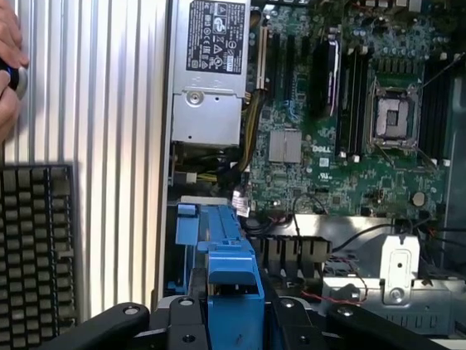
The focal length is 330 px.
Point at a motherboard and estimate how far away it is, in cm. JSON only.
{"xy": [366, 150], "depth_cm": 46.3}
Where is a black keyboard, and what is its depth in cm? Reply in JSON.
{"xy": [25, 212], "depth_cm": 42.3}
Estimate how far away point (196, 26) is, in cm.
29.2
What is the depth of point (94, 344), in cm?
8.5
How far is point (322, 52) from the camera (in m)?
0.40
